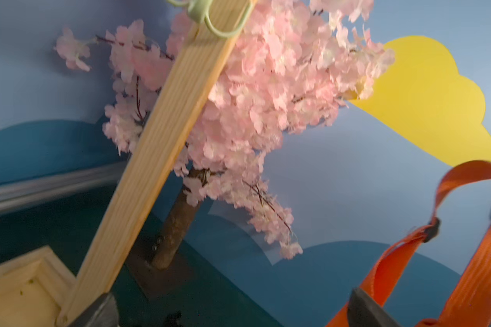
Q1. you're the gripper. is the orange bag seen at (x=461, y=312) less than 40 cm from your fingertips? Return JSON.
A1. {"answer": true}

